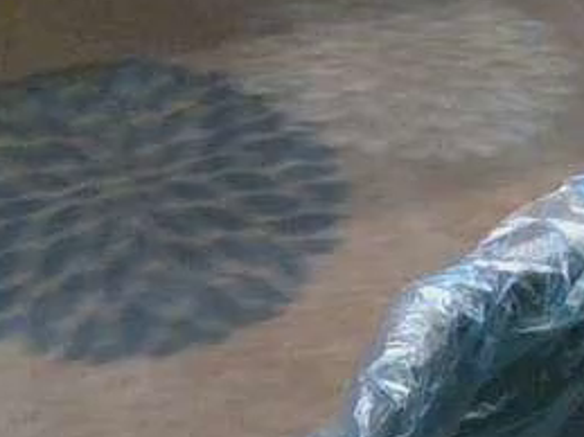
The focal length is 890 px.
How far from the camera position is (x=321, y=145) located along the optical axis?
802mm

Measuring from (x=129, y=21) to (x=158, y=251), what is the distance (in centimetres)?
33.7

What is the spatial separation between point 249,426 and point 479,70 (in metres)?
0.484

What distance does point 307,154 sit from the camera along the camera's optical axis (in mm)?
790

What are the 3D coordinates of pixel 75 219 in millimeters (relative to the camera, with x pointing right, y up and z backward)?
(-171, -2, -711)

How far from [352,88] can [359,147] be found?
90 mm

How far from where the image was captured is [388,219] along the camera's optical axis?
2.406 feet

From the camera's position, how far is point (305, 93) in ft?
2.821

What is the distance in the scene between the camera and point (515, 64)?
918 millimetres

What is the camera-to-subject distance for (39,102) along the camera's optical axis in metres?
0.826

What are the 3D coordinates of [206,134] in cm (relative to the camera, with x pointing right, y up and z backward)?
(-7.5, 7.2, -80.4)

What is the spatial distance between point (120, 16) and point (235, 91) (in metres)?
0.172

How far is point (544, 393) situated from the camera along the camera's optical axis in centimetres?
21.5

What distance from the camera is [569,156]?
32.00 inches

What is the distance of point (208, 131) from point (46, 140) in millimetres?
141

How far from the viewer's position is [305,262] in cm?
69.1

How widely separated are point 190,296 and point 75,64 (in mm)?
322

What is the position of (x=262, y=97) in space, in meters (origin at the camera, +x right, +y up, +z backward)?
(-0.027, 0.109, -0.850)
